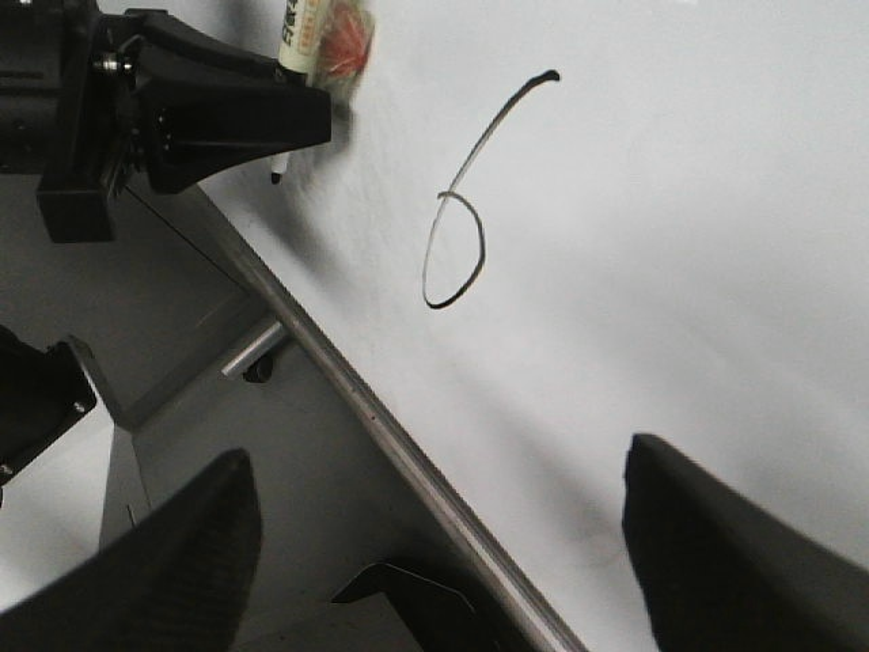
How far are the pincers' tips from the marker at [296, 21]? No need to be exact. About 21 cm.
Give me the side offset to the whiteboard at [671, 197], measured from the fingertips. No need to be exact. 6 cm to the right.
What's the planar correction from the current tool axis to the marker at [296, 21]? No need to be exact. 5 cm to the left and 9 cm up.
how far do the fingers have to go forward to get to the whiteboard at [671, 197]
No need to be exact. About 8 cm.
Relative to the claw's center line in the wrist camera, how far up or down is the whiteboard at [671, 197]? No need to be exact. 4 cm up.
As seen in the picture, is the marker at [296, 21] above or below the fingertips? Above.
